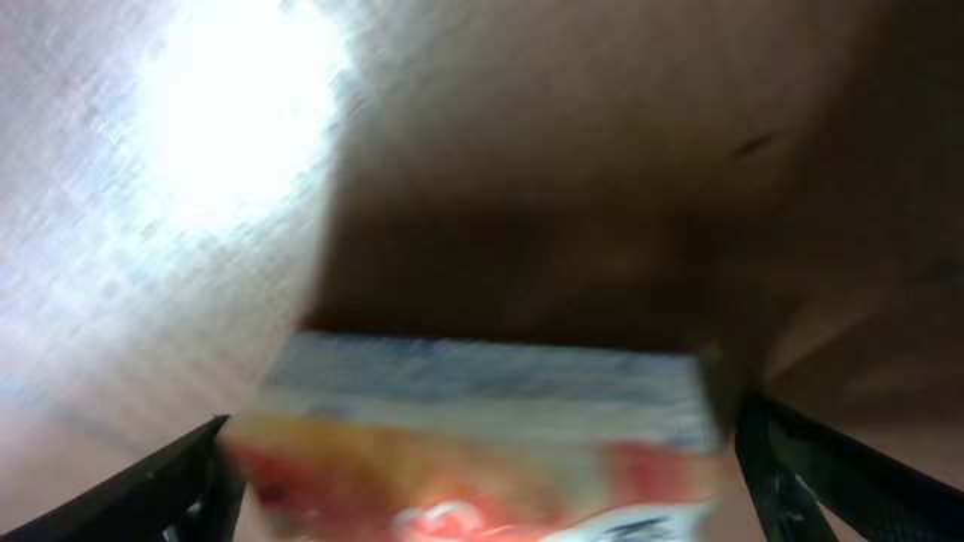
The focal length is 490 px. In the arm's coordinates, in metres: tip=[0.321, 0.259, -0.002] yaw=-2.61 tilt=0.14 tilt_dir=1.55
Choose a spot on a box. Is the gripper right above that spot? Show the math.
Box: pixel (482, 429)
Spot straight below the gripper: (476, 448)
Gap right in the picture ≈ 0.002 m
Gap up in the picture ≈ 0.016 m
Picture right, in the arm's axes = (cos(yaw), sin(yaw)) = (cos(-2.61), sin(-2.61)) = (-0.862, -0.507)
Picture up, in the arm's axes = (-sin(yaw), cos(yaw)) = (0.507, -0.862)
Move = gap right * picture right + gap up * picture up = 0.002 * (-0.862, -0.507) + 0.016 * (0.507, -0.862) = (0.006, -0.015) m
Target = tip + move = (0.321, 0.259) + (0.006, -0.015) = (0.327, 0.244) m
Length of the move = sqrt(0.006^2 + (-0.015)^2) = 0.016 m
Lined up (within 0.02 m)? 0.016 < 0.02, so yes
